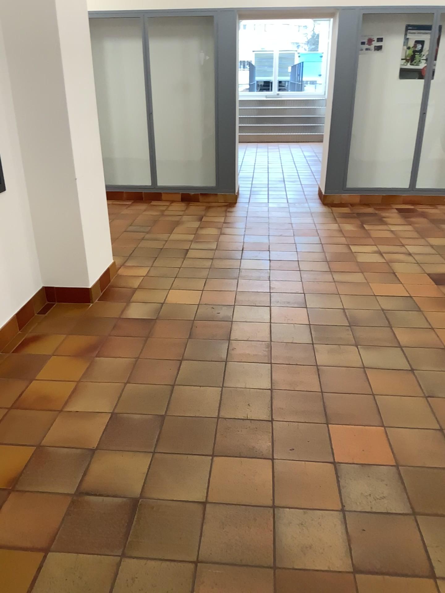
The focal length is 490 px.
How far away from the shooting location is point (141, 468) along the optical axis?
202 centimetres

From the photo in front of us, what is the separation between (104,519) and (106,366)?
1.05 m

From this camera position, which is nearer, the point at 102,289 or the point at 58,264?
the point at 58,264

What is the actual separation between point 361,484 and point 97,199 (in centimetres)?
261

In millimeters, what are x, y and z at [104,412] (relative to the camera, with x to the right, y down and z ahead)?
(-560, 584, 2354)

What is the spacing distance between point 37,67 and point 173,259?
6.21ft

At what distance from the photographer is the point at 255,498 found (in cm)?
187

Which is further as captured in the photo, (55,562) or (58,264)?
(58,264)

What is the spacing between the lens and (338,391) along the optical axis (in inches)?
98.7

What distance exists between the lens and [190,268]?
4.13 m

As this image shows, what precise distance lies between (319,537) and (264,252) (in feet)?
9.99

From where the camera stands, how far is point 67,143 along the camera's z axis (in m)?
3.11

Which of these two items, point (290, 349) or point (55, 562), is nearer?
point (55, 562)

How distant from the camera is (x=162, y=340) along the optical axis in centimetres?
300

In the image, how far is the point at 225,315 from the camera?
3.32 metres

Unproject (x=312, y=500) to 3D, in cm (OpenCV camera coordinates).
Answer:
(34, 79, 186)

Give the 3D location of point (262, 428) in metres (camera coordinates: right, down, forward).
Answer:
(0.18, 0.63, 2.25)

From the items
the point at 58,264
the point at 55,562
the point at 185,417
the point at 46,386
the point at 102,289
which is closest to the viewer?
the point at 55,562

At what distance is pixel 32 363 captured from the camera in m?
2.73

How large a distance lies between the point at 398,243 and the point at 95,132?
2.96 metres

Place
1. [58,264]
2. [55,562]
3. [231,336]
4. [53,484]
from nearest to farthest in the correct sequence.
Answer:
[55,562]
[53,484]
[231,336]
[58,264]

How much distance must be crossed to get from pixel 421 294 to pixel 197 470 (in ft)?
7.74

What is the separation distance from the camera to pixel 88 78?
10.9 ft
